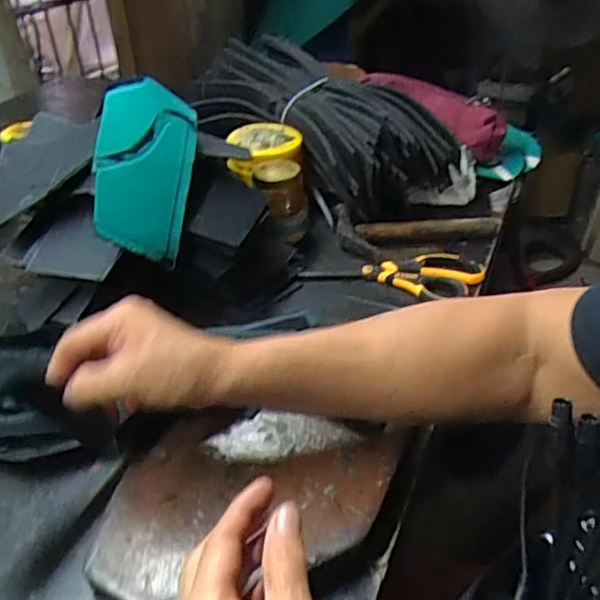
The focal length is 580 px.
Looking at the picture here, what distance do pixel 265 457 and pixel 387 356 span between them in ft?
0.402

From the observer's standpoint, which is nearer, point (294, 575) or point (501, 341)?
point (294, 575)

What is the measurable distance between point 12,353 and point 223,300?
7.49 inches

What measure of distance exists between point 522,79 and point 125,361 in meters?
1.887

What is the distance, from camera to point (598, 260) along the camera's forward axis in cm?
176.2

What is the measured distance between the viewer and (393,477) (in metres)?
0.402

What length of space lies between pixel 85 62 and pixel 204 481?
7.836 feet

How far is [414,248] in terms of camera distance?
26.11 inches

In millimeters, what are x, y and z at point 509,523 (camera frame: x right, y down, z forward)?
(387, 413, 1077)

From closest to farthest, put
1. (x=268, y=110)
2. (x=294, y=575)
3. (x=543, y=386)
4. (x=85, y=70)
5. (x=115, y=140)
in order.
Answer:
(x=294, y=575), (x=543, y=386), (x=115, y=140), (x=268, y=110), (x=85, y=70)

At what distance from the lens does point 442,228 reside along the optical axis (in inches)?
26.52

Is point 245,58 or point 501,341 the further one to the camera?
point 245,58

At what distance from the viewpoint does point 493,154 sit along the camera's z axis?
0.795m

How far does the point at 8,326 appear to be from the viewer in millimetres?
542

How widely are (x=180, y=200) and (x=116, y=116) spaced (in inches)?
3.56

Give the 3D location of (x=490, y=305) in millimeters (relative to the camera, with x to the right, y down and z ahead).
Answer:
(125, 4, 382)

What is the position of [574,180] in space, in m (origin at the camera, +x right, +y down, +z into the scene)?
(0.862, -0.374, 1.821)

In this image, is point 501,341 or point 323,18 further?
point 323,18

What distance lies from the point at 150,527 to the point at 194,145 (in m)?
0.334

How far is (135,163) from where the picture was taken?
1.652ft

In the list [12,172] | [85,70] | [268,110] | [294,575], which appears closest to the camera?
[294,575]

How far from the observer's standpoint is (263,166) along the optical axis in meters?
0.644

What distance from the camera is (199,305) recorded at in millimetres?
560
